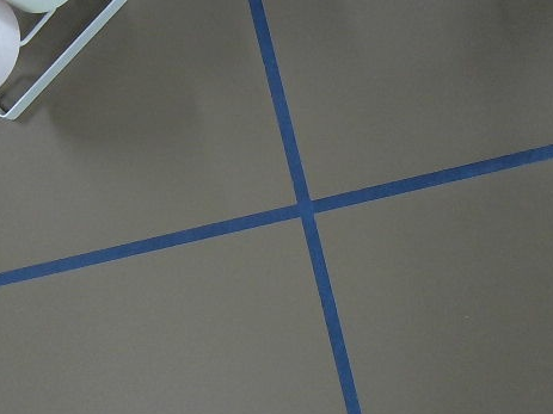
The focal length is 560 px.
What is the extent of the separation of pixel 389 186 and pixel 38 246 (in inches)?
10.50

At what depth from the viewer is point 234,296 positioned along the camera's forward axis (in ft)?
1.348

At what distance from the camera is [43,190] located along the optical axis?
1.371 feet

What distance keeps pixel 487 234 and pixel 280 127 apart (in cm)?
16.7

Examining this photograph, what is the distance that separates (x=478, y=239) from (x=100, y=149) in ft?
0.931

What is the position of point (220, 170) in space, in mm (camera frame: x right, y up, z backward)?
(-42, 27, -410)

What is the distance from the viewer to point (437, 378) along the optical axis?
403 millimetres

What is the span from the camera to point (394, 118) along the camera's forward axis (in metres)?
0.401

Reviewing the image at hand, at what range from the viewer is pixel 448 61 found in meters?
0.398

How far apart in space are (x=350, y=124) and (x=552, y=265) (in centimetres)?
17.3

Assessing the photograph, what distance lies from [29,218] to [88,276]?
64 mm

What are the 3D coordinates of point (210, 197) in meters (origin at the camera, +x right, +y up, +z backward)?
(-0.049, 0.007, -0.410)

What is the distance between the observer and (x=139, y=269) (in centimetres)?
41.4

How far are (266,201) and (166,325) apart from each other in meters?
0.119

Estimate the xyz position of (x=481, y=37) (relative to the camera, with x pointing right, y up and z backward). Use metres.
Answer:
(0.146, 0.121, -0.397)

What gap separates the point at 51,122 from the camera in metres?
0.416

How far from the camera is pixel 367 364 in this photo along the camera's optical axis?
0.406 metres

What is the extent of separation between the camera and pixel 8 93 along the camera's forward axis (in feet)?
1.358
